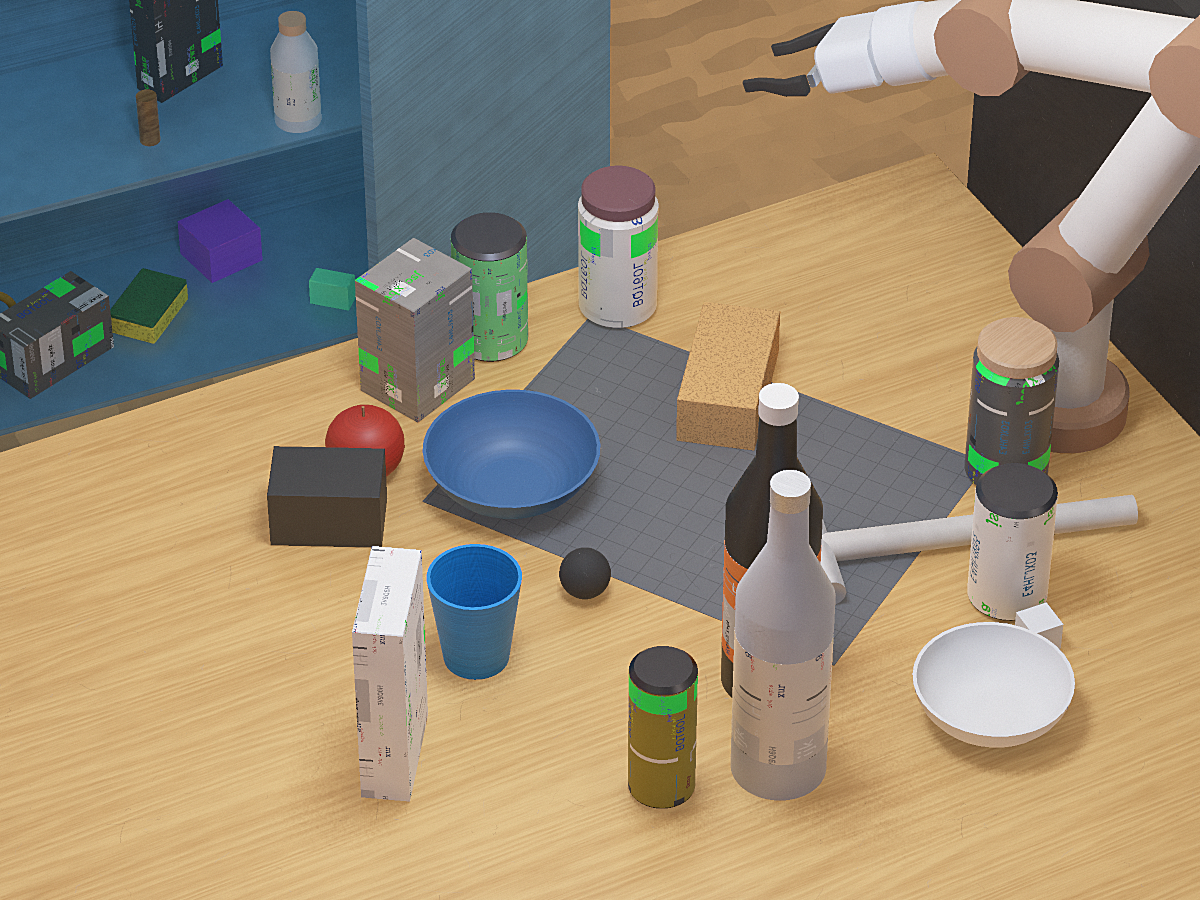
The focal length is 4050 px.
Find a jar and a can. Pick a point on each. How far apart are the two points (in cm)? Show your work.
Jar: pixel (1011, 396), depth: about 335.5 cm
Can: pixel (495, 282), depth: about 350.3 cm
Gap in the image plane: about 44.3 cm
Depth gap = 350.3 - 335.5 = 14.8 cm
Straight-line distance = sqrt(gap in the image plane^2 + depth gap^2) = sqrt(44.3^2 + 14.8^2) = 46.7 cm
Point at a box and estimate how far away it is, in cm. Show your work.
Location: (327, 496)
Edge pixels: (267, 495), (386, 498)
Size in pixels = sqrt((386 - 267)^2 + (498 - 495)^2) = 119 px
Actual size: about 9.9 cm
Distance from the camera = focal length * actual size / size in pixels = 4050 * 9.9 / 119 = 336.9 cm
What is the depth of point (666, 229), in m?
4.85
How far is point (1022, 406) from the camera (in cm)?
336.1
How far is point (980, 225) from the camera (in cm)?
371.2
